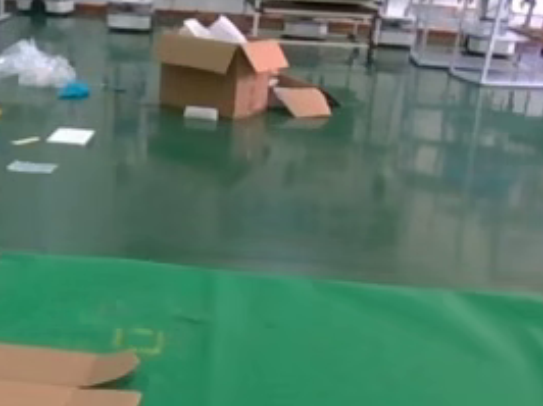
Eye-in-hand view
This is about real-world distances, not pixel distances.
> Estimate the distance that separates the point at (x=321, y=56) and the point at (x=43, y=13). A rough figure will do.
2.2 m
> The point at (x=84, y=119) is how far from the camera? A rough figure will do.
4.0 m
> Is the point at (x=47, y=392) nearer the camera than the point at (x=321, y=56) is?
Yes
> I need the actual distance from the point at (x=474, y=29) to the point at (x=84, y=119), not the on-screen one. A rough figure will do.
2.9 m
